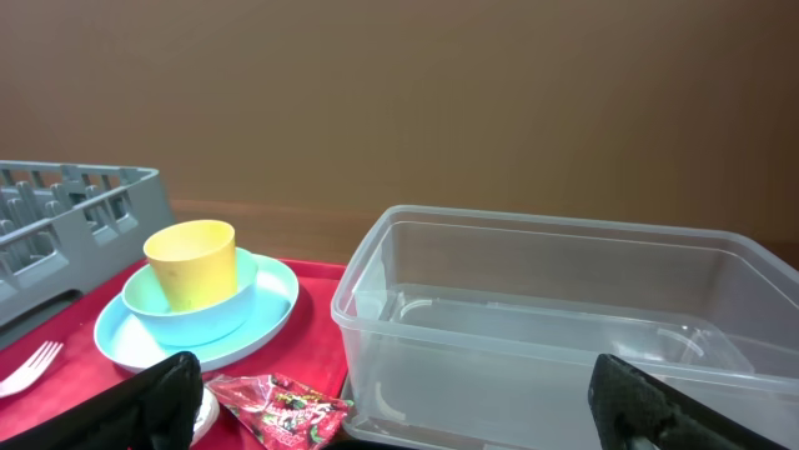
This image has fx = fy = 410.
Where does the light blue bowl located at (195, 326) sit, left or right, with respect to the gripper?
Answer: left
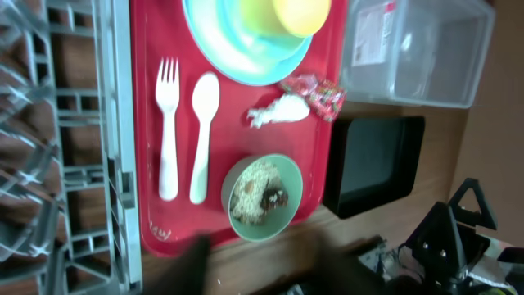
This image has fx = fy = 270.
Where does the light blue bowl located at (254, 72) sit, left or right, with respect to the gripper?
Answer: left
